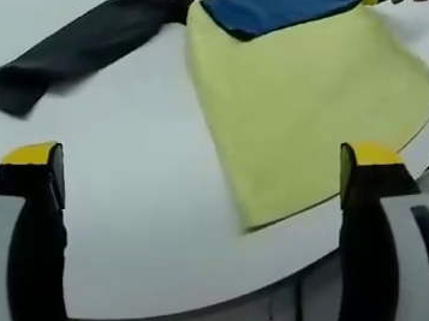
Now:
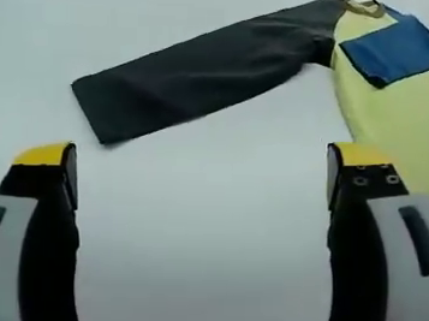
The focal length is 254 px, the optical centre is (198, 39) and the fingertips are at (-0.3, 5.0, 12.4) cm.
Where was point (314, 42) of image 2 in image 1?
[170, 4]
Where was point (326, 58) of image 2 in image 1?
[182, 17]
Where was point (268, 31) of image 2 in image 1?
[131, 1]
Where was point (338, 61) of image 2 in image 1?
[193, 19]
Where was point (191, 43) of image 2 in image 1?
[73, 25]
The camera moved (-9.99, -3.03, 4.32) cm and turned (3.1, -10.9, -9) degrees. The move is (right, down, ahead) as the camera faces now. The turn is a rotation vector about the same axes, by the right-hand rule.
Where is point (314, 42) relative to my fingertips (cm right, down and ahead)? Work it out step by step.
Same point in image 1: (170, 4)
Lens distortion: too large to triangulate
Estimated depth ~ 30.7 cm
Right of the camera ~ 15.0 cm
Down from the camera ~ 0.4 cm
Offset = (right, down, depth) - fingertips = (15.0, 0.4, 30.7) - (-0.3, 5.0, 12.4) = (15.3, -4.6, 18.3) cm
Between the fingers? no
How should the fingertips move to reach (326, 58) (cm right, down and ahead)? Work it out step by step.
Same point in image 1: (182, 17)
Lens distortion: too large to triangulate
Estimated depth ~ 29.7 cm
Right of the camera ~ 16.4 cm
Down from the camera ~ 2.4 cm
Offset = (right, down, depth) - fingertips = (16.4, 2.4, 29.7) - (-0.3, 5.0, 12.4) = (16.7, -2.6, 17.3) cm
Between the fingers? no
